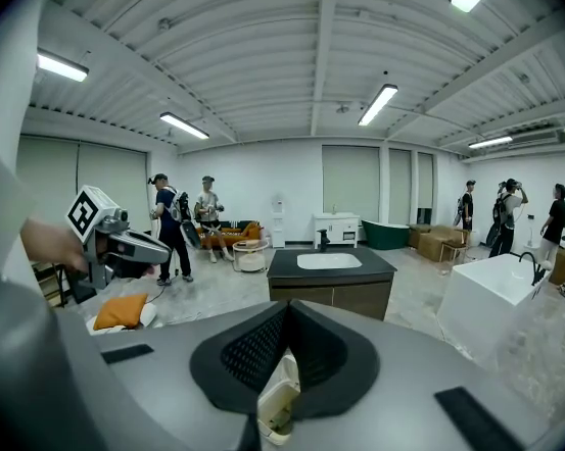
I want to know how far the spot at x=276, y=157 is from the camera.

approx. 3.67 m

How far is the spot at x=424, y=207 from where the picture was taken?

approx. 3.40 m

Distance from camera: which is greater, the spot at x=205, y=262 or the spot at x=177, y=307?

the spot at x=205, y=262

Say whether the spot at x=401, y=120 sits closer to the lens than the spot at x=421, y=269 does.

no

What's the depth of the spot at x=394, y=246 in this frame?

approx. 3.07 m

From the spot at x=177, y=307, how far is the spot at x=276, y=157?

approx. 3.59 m

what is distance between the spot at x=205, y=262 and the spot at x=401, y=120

approx. 5.05 m

